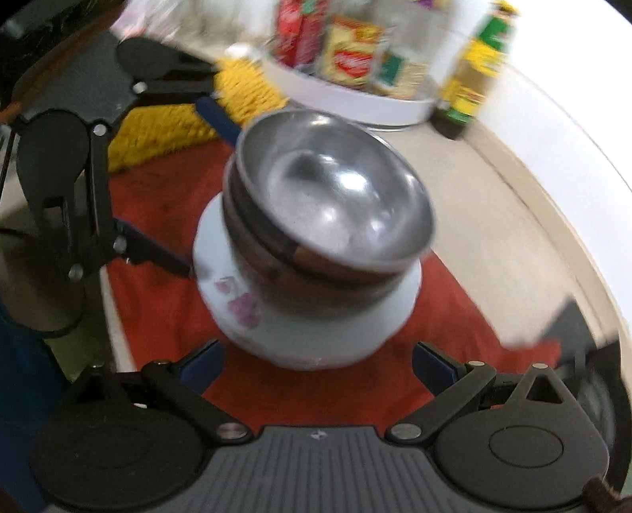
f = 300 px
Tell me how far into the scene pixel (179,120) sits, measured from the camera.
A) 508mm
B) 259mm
B) 259mm
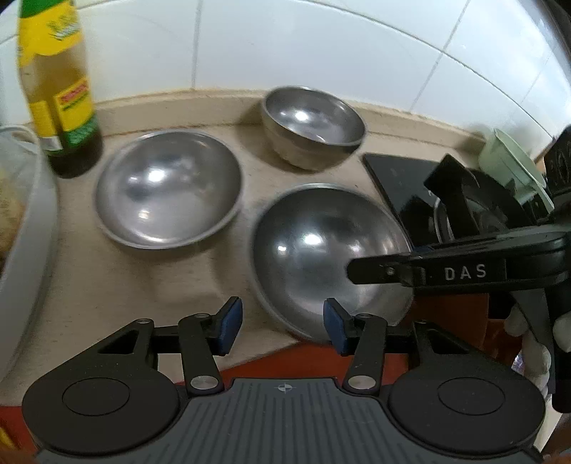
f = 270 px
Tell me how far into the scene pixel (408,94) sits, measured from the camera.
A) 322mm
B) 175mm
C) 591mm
A) 322mm
